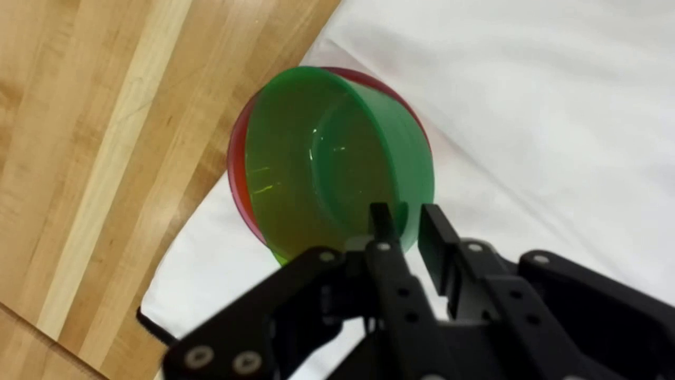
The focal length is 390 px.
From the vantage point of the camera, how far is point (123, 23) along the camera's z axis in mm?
285

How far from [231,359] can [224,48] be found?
0.242 metres

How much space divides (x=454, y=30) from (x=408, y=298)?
0.628 feet

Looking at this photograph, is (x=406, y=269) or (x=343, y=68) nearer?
(x=406, y=269)

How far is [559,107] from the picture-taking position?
229mm

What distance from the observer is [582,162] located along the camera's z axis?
0.767 feet

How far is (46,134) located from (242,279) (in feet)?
0.679

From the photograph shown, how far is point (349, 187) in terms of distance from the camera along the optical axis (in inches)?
9.29

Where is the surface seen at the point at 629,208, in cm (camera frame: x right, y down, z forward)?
(17.7, 1.2, 23.4)

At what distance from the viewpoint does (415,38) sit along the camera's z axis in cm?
23.7

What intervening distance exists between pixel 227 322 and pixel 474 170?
201 mm

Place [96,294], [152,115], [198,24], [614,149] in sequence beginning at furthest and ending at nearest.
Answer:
[96,294], [152,115], [198,24], [614,149]

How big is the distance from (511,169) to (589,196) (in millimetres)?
49

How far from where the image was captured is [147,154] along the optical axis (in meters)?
0.311

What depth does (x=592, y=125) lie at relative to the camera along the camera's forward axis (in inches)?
8.96

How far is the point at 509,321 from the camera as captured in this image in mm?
86

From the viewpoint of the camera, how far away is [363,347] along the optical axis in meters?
0.087

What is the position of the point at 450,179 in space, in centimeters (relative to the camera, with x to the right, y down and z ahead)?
(7.4, -0.7, 25.4)

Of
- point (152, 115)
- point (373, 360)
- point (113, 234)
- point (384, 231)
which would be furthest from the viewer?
point (113, 234)

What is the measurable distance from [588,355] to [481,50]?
0.596 ft

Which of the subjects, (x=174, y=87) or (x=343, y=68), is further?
(x=174, y=87)

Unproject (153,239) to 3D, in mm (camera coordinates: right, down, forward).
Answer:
(-159, 43, 333)
